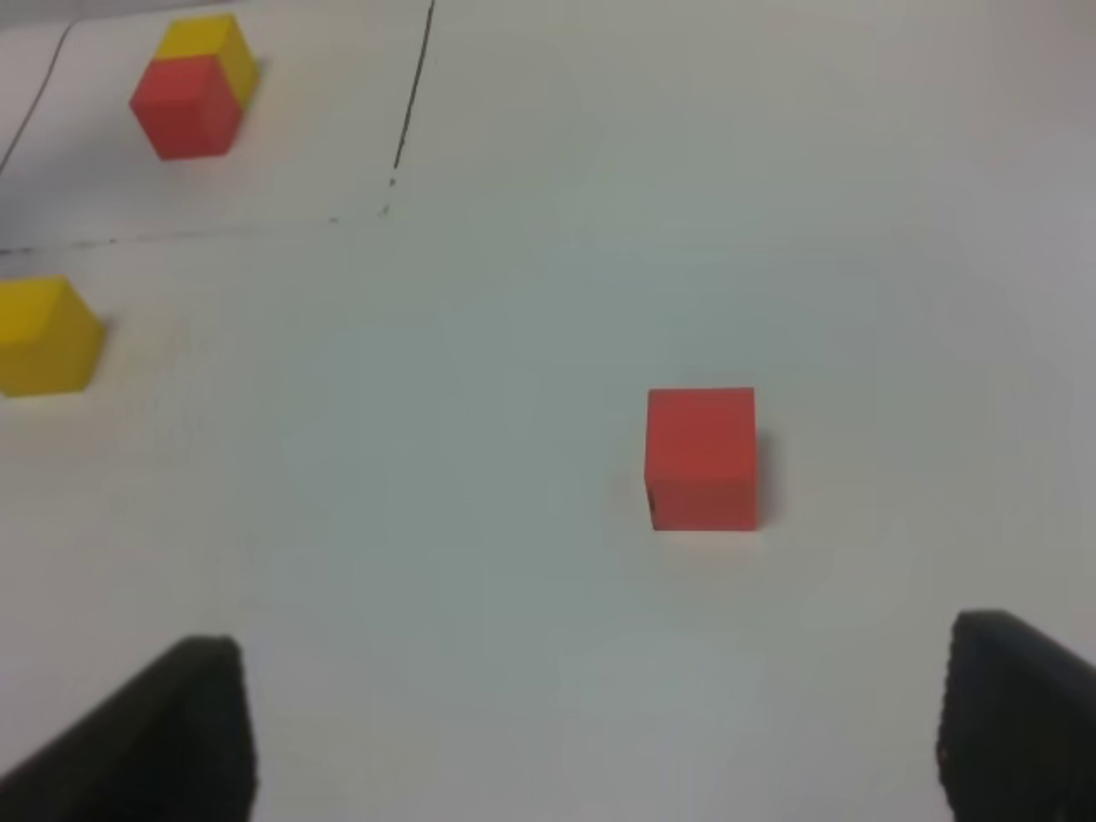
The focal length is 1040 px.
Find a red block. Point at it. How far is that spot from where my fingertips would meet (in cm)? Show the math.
Where the fingertips would meet: at (573, 672), depth ≈ 12.0 cm
Red block: at (702, 456), depth ≈ 37.6 cm
Ahead = object depth - fingertip depth = 37.6 - 12.0 = 25.6 cm
Right of the fingertips ≈ 5.2 cm
Down from the fingertips ≈ -1.4 cm
Total distance = sqrt(ahead^2 + right^2 + down^2) = sqrt(25.6^2 + 5.2^2 + (-1.4)^2) = 26.2 cm
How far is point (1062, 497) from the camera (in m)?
0.388
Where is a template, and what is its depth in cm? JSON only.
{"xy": [194, 88], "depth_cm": 57.0}
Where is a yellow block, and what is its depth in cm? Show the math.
Pixel: (43, 334)
Edge pixels: (53, 276), (53, 394)
Size in the image = 394 - 276 = 118 px
Physical size ≈ 5.5 cm
Distance = focal length * physical size / size in the image = 1040 * 5.5 / 118 = 48.5 cm
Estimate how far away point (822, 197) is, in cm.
50.5
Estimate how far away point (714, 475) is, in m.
0.372
